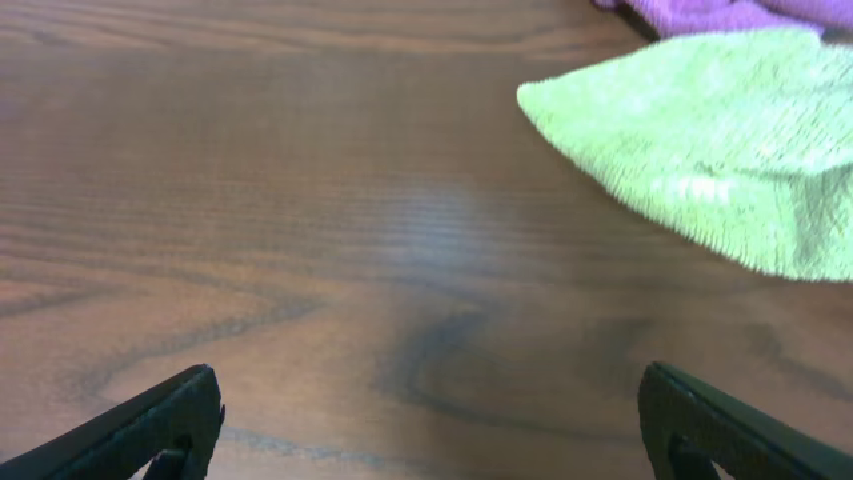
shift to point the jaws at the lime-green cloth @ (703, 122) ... Right 14.2 centimeters, up 3.4 centimeters
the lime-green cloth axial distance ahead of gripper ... 15.2 centimeters
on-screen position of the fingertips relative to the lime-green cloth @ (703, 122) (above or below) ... Below
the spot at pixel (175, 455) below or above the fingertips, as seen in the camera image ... Below
